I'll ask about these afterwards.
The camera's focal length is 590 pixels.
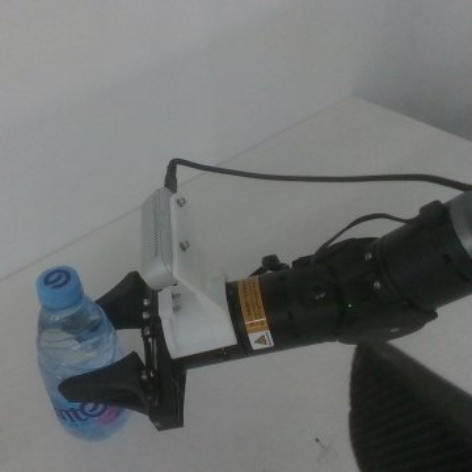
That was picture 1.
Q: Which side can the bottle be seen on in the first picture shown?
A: Left
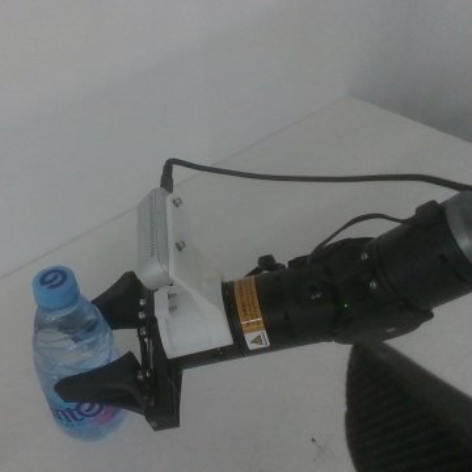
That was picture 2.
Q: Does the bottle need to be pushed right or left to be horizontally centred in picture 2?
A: Right
